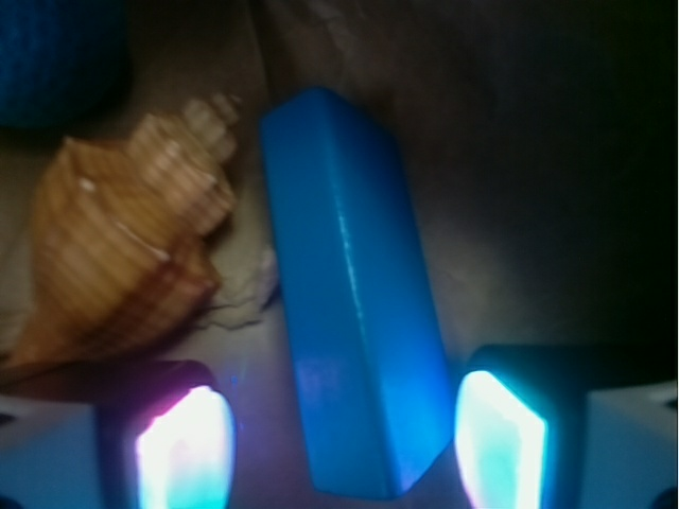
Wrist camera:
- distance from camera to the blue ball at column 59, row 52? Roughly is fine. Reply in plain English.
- It's 7 cm away.
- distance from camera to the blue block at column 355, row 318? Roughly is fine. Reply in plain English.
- It's 5 cm away.
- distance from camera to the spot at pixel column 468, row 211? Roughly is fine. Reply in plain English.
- It's 7 cm away.
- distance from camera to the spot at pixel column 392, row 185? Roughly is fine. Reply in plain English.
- It's 7 cm away.
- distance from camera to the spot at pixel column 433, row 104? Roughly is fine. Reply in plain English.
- It's 7 cm away.
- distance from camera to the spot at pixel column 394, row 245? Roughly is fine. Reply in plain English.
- It's 6 cm away.
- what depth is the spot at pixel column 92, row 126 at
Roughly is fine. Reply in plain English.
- Depth: 9 cm.
